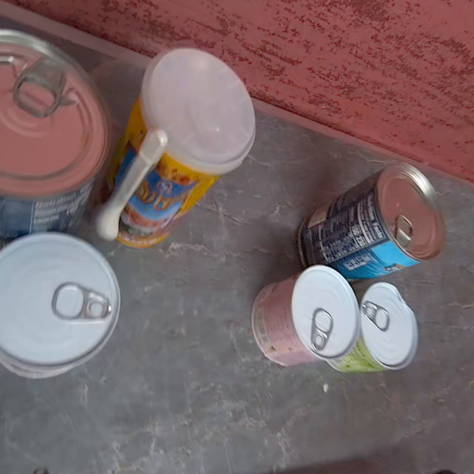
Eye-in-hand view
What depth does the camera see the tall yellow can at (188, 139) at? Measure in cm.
about 19.7 centimeters
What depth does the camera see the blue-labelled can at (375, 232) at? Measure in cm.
about 32.0 centimeters
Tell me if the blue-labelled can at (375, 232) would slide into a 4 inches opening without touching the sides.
yes
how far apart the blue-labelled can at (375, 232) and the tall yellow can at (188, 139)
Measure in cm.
about 18.8 centimeters
